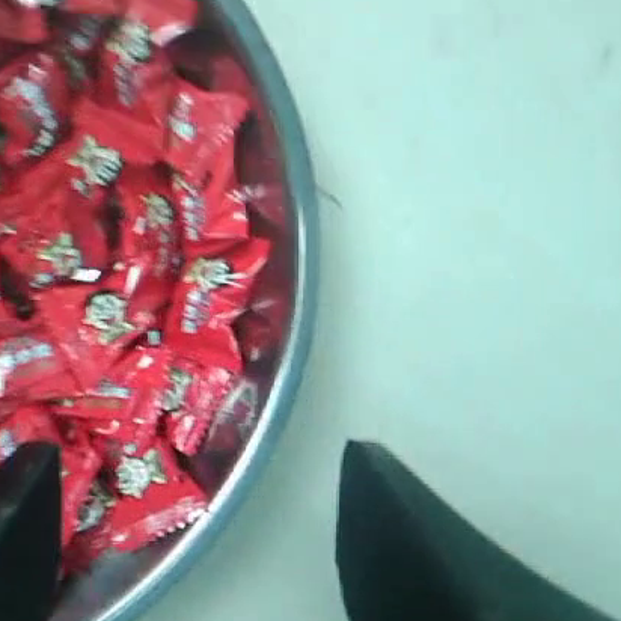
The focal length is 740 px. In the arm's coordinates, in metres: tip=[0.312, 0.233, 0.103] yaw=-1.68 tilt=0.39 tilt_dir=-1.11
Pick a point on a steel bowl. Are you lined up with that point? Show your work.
Steel bowl: at (100, 602)
Where the gripper would land: (83, 350)
Error right in the image ≈ 0.001 m
Error up in the image ≈ -0.065 m
Image right, in the arm's axes = (cos(yaw), sin(yaw)) = (cos(-1.68), sin(-1.68)) = (-0.109, -0.994)
Image up, in the arm's axes = (-sin(yaw), cos(yaw)) = (0.994, -0.109)
Move = error right × image right + error up × image up = 0.001 × (-0.109, -0.994) + (-0.065) × (0.994, -0.109) = (-0.065, 0.006) m
Target = tip + move = (0.312, 0.233) + (-0.065, 0.006) = (0.247, 0.239) m
Distance to move = √((-0.065)² + 0.006²) = 0.065 m
Lined up (within 0.02 m)? 0.065 ≥ 0.02, so no
